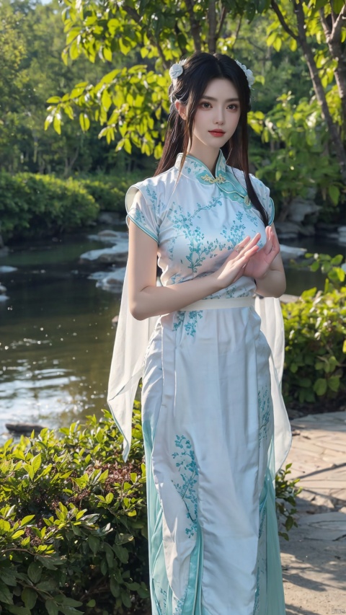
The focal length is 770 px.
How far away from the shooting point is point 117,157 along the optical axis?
3106 centimetres

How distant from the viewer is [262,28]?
28953 mm

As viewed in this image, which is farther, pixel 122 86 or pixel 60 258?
pixel 60 258

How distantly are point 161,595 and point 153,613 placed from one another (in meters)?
0.09

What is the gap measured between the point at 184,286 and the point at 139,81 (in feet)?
11.7

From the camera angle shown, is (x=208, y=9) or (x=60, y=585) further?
(x=208, y=9)

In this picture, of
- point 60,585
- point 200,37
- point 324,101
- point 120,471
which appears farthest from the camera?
point 200,37

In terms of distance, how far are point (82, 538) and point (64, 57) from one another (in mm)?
3448

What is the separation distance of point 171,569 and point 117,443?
3.33 ft

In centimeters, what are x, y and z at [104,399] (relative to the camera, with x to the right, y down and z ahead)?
(-63, 85, 711)

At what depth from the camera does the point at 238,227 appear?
6.98 ft

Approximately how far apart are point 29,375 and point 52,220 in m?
14.3

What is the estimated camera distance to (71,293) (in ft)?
42.3

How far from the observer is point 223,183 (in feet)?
7.24

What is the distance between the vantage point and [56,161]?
32438 millimetres

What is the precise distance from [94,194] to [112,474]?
2288 centimetres

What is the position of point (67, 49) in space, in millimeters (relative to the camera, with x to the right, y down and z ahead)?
(-728, -1780, 5301)

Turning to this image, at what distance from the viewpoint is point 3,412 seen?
682 centimetres

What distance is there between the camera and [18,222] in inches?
786

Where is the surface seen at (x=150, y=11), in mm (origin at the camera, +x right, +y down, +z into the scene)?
(-120, -1565, 4059)

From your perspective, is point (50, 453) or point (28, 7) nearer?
point (50, 453)

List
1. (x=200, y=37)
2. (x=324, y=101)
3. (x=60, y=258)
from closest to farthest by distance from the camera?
(x=324, y=101), (x=200, y=37), (x=60, y=258)

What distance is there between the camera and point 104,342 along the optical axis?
9367 millimetres
